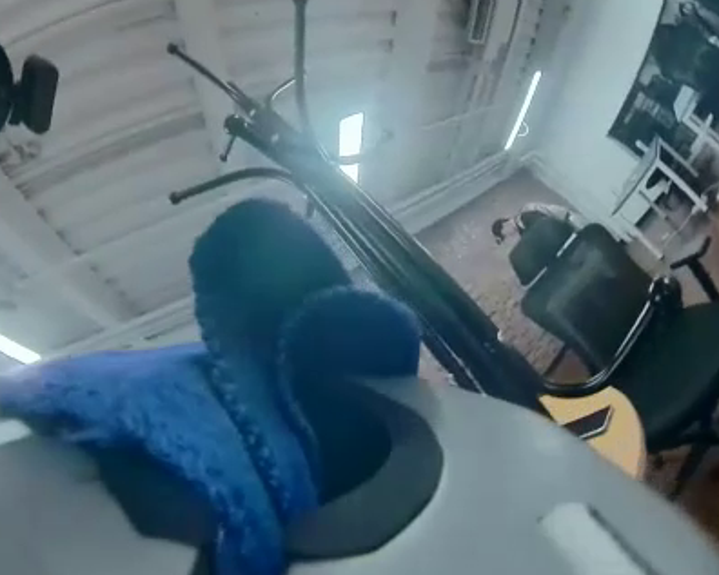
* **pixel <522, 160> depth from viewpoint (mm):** 4326
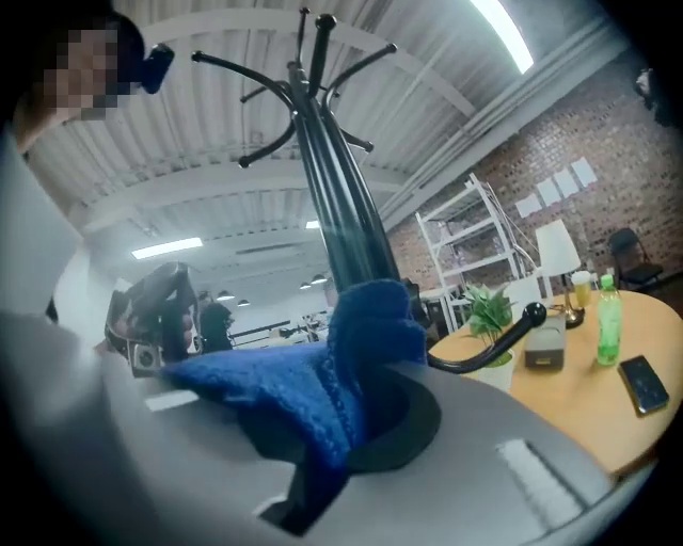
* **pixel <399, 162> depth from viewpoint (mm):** 2436
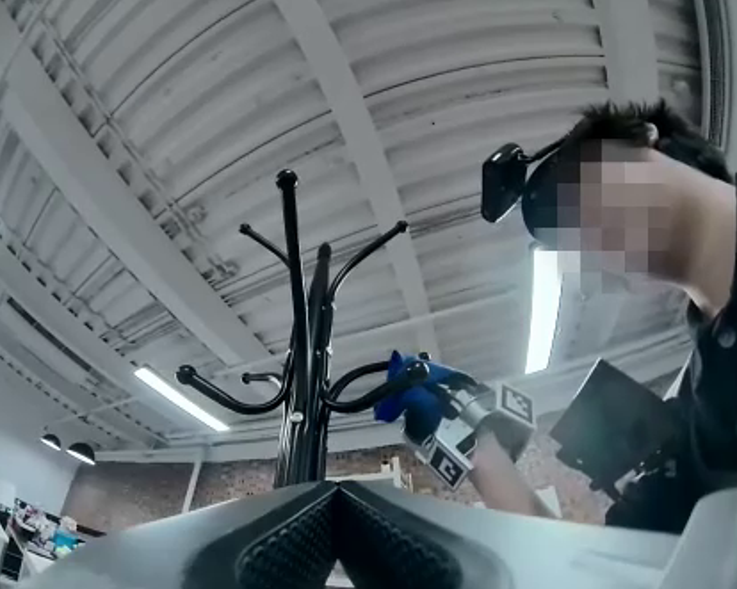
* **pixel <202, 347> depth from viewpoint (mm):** 2494
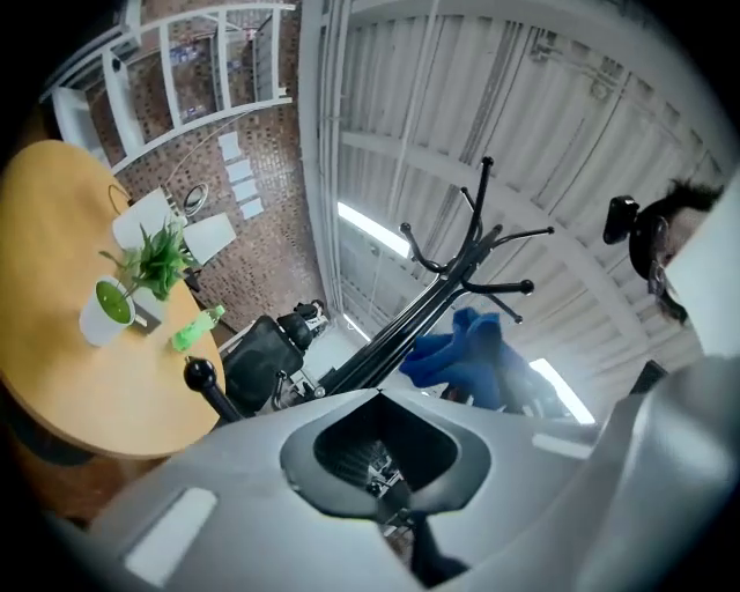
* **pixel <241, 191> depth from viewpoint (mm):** 1698
